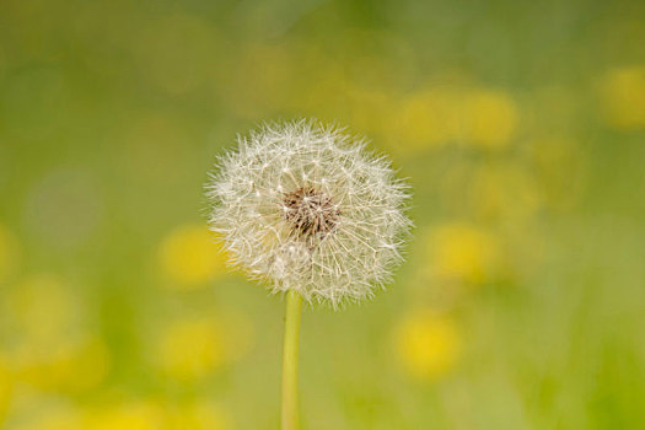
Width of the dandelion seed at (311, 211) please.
45 millimetres

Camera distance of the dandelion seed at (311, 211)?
213 millimetres

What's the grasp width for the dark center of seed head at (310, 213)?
12 millimetres

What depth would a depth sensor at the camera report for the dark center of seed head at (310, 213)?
213 millimetres

